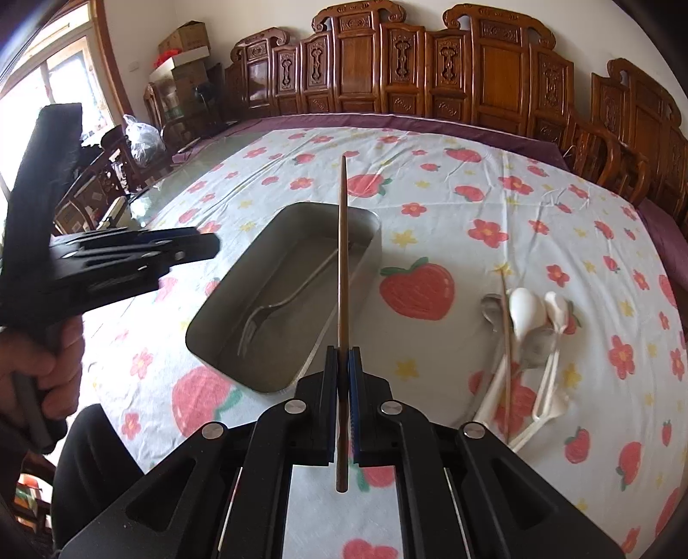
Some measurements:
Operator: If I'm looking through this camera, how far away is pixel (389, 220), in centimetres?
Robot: Looks like 34.2 centimetres.
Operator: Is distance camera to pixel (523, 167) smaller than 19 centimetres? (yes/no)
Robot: No
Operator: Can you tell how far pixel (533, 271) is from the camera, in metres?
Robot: It's roughly 0.257 metres from the lens.
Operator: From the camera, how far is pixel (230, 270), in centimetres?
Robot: It's about 24.3 centimetres away.
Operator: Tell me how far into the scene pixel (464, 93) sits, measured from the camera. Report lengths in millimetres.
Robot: The depth is 841 millimetres.
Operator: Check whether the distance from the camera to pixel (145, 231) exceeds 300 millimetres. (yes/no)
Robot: No
